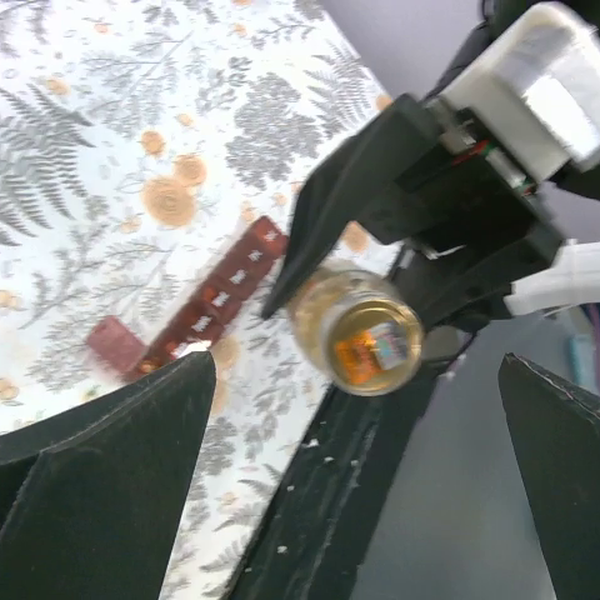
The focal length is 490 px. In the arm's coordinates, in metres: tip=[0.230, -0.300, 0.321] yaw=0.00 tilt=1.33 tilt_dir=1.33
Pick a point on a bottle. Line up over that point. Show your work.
Bottle: at (355, 330)
Going straight down, the gripper lands at: (79, 431)
Error right in the image: about 0.020 m
Error up in the image: about 0.020 m
Image right, in the arm's axes = (cos(yaw), sin(yaw)) = (cos(0.00), sin(0.00)) = (1.000, 0.000)
Image up, in the arm's axes = (-sin(yaw), cos(yaw)) = (0.000, 1.000)
Move = error right * image right + error up * image up = 0.020 * (1.000, 0.000) + 0.020 * (0.000, 1.000) = (0.020, 0.020) m
New position = tip + move = (0.230, -0.300) + (0.020, 0.020) = (0.250, -0.280) m
Length of the move = sqrt(0.020^2 + 0.020^2) = 0.028 m
Already lined up (within 0.02 m)? 0.028 >= 0.02, so no
